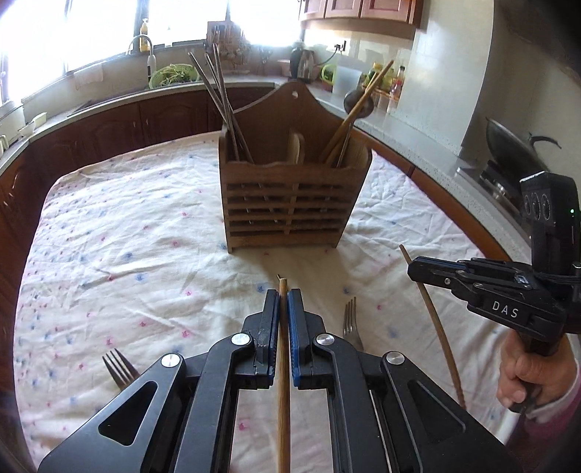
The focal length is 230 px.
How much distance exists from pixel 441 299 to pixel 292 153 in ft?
0.878

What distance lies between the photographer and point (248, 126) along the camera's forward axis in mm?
216

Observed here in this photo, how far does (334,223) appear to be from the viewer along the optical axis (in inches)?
10.42

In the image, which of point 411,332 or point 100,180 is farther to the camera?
point 100,180

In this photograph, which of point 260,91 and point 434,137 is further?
point 260,91

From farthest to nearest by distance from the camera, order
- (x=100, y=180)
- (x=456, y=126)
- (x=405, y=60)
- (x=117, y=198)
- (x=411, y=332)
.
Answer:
(x=405, y=60) > (x=456, y=126) > (x=100, y=180) > (x=117, y=198) > (x=411, y=332)

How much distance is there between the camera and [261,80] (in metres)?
1.042

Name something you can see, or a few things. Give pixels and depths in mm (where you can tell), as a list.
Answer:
- white tablecloth (125,253): 230 mm
- brown slatted wooden caddy (292,205): 231 mm
- pink sleeve (564,409)

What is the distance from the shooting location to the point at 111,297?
0.186 meters

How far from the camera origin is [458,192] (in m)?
0.418

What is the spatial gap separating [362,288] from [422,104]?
0.856 m

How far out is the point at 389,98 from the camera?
82.7cm

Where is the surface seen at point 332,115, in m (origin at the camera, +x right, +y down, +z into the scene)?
(0.048, -0.136, 0.228)

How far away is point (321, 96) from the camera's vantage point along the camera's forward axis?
0.834m

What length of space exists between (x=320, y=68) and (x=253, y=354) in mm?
1762

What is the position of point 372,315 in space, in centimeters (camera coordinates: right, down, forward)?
(9.2, 8.7, 23.0)

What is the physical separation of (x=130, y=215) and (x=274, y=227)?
0.221 metres

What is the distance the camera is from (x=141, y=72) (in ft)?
3.139
